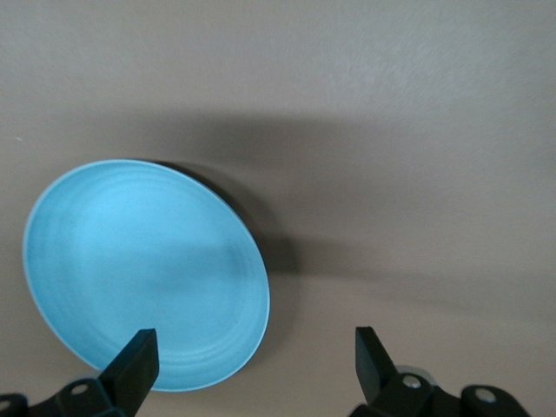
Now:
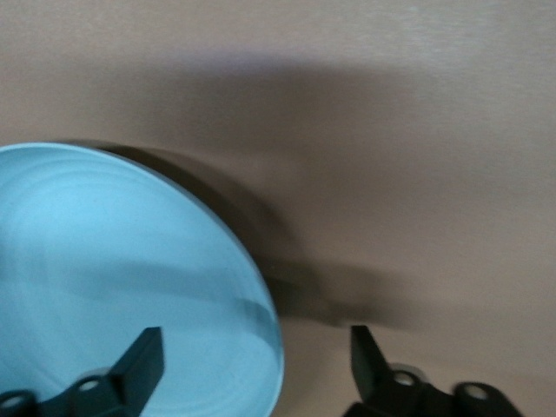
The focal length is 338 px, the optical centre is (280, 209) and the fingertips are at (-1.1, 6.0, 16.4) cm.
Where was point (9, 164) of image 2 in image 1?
[87, 176]
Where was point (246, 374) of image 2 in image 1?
[245, 319]
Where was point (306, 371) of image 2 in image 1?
[289, 314]
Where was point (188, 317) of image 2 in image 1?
[205, 281]
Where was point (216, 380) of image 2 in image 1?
[224, 326]
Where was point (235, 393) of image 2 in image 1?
[237, 335]
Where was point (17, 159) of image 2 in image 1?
[94, 172]
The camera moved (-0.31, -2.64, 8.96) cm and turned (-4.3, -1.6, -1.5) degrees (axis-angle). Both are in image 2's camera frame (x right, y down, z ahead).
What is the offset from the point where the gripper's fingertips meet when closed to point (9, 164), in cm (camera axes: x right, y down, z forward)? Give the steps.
Same point in image 1: (87, 176)
Lens distortion: small
With the camera's turn undone = (87, 176) rotated by (4.3, 1.6, 1.5) degrees = (99, 146)
Disparity in x = 99 - 9 = 90 px
Pixels from centre = 99 - 280 = -181 px
Depth = (focal length × move right - pixels from centre × move ahead) / disparity = (338 × (-0.31) - (-181) × 8.96) / 90 = (-104.78 - (-1621.76)) / 90 = 1516.98 / 90 = 16.9 cm
Right of the camera ≈ -13.8 cm
Down from the camera ≈ -2.3 cm
From the fingertips = (right, down, depth) - fingertips = (-13.8, -2.3, 16.9) - (-1.1, 6.0, 16.4) = (-12.7, -8.3, 0.5) cm
Between the fingers? no
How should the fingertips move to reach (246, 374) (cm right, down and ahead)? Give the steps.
Same point in image 1: (245, 319)
Lens distortion: small
With the camera's turn undone = (245, 319) rotated by (4.3, 1.6, 1.5) degrees = (253, 291)
Disparity in y = 291 - 374 = -83 px
Pixels from centre = 291 - 209 = 82 px
Depth = (focal length × move down - pixels from centre × move ahead) / disparity = (338 × (-2.64) - 82 × 8.96) / (-83) = (-892.32 - 734.72) / (-83) = -1627.04 / (-83) = 19.6 cm
Right of the camera = (x - centre x) × depth / focal length = (246 - 280) × 19.6 / 338 = -2.0 cm
Down from the camera = (y - centre y) × depth / focal length = (374 - 209) × 19.6 / 338 = 9.6 cm
From the fingertips = (right, down, depth) - fingertips = (-2.0, 9.6, 19.6) - (-1.1, 6.0, 16.4) = (-0.9, 3.6, 3.2) cm
Between the fingers? no
